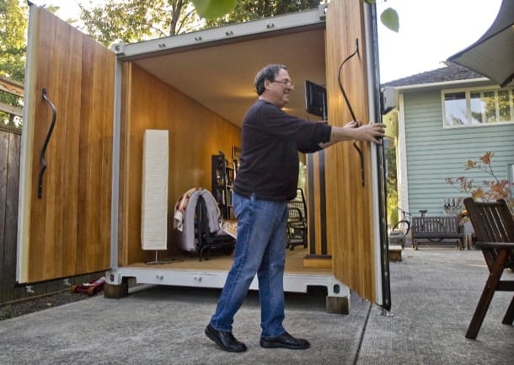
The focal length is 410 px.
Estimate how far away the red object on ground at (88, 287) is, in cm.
414.5
